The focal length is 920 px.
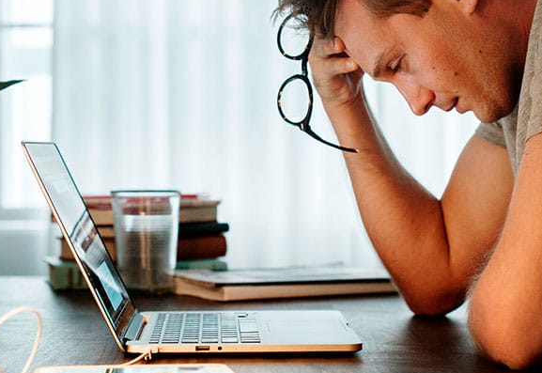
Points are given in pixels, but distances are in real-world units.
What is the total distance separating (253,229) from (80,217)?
1.76 m

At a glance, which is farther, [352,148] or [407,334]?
[352,148]

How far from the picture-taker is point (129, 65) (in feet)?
9.58

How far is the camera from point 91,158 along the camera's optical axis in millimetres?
2893

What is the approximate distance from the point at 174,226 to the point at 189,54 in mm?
1463

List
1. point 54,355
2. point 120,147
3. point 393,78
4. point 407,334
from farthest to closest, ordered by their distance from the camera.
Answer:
point 120,147
point 393,78
point 407,334
point 54,355

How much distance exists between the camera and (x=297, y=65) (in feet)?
10.1

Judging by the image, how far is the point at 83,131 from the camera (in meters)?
2.89

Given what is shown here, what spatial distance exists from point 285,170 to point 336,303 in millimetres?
1507

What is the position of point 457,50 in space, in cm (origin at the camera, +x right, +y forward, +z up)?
(26, 131, 19)

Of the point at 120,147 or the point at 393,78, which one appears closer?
the point at 393,78

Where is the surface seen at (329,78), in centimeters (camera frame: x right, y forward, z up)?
(10, 152, 18)

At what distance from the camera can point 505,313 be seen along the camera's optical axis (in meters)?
0.96

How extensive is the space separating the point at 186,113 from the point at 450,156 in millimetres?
858

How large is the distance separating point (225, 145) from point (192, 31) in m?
0.38

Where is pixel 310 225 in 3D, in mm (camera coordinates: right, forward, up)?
(125, 2981, -123)

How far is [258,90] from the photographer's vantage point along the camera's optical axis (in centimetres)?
294

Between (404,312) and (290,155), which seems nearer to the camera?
(404,312)

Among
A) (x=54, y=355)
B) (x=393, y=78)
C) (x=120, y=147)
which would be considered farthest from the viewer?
(x=120, y=147)

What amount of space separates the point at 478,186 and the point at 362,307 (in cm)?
30

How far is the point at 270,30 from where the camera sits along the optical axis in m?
2.93

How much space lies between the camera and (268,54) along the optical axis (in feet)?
9.65

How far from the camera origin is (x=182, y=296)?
1525 mm
